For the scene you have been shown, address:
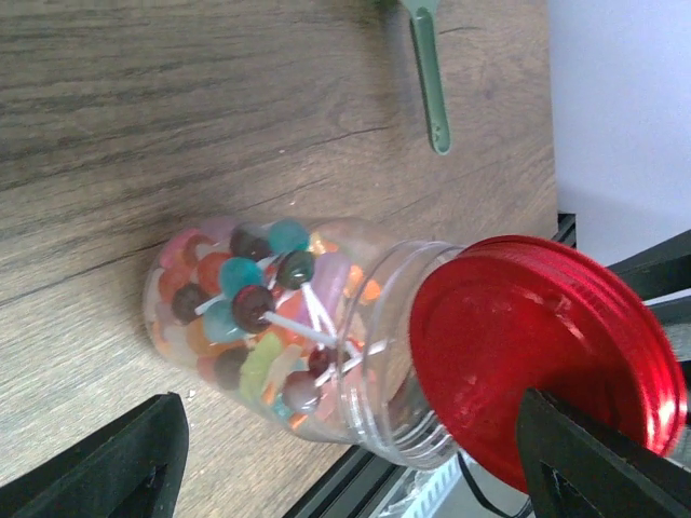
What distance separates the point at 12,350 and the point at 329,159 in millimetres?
176

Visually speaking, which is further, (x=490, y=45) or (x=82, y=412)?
(x=490, y=45)

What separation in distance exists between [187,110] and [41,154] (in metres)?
0.060

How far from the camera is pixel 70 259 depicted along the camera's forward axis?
15.9 centimetres

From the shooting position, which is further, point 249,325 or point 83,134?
point 83,134

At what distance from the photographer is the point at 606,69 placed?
0.498 meters

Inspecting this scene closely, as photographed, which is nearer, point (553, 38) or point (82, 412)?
point (82, 412)

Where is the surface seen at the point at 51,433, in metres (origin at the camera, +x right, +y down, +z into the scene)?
(-0.113, 0.065, 0.159)

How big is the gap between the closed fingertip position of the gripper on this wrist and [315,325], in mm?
34

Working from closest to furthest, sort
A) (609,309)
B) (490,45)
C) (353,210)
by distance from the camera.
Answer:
(609,309)
(353,210)
(490,45)

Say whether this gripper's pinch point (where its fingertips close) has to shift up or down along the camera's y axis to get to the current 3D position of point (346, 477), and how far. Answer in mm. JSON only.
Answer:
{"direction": "down", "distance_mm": 111}

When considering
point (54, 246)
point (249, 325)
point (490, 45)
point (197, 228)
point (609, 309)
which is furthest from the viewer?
point (490, 45)

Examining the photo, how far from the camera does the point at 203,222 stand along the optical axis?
0.188m

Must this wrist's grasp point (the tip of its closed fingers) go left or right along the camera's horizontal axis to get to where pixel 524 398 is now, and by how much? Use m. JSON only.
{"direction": "right", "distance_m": 0.037}

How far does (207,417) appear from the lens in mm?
206

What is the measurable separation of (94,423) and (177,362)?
4.3 cm

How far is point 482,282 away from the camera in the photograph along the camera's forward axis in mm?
95

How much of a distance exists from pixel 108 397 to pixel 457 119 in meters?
0.314

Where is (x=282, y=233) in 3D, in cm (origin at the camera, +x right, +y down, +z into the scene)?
(-2.4, -1.0, 14.8)

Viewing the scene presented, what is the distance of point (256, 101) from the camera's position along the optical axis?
0.211 m

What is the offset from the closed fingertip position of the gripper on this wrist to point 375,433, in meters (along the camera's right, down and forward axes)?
(0.006, 0.010, 0.016)

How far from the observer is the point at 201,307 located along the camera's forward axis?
147mm

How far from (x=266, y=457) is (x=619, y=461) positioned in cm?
21.0

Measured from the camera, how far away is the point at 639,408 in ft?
0.253

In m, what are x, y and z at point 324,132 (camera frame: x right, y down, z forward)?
(-0.015, -0.076, 0.246)

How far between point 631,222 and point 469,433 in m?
0.575

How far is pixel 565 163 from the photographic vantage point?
57.3cm
